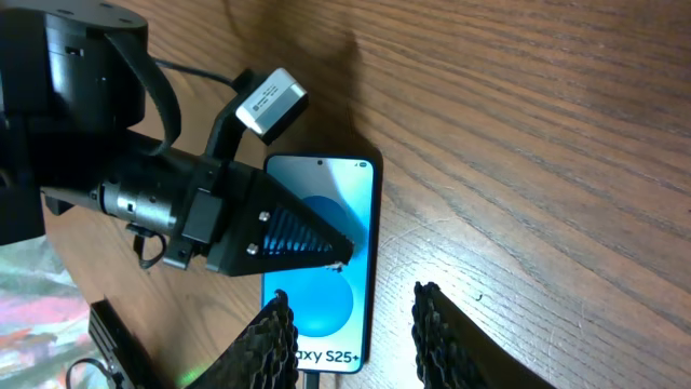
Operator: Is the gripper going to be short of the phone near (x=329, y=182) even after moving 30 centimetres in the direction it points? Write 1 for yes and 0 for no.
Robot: 0
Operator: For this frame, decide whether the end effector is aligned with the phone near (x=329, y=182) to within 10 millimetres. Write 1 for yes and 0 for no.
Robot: 0
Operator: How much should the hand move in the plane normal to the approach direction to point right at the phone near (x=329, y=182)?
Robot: left 1.0 centimetres, down 2.2 centimetres
